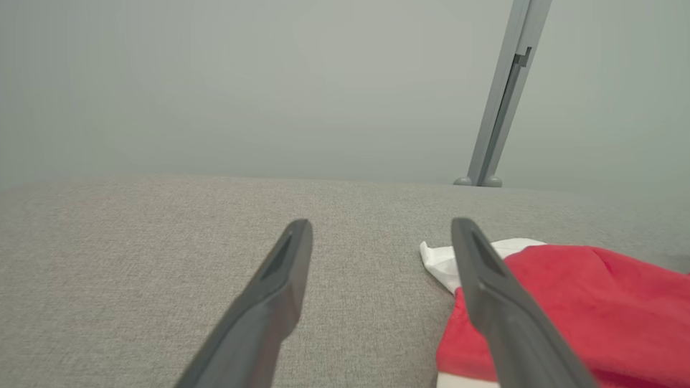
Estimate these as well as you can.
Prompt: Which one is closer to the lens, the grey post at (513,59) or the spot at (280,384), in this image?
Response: The spot at (280,384)

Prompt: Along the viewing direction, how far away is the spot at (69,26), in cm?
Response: 58.7 cm

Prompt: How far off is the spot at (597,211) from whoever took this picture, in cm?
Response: 38.1 cm

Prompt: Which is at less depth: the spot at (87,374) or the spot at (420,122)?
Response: The spot at (87,374)

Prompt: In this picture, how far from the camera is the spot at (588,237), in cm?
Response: 32.4 cm

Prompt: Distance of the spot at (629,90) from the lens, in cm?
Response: 63.5 cm

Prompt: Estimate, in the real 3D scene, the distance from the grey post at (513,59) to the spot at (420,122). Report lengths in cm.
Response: 20.2 cm

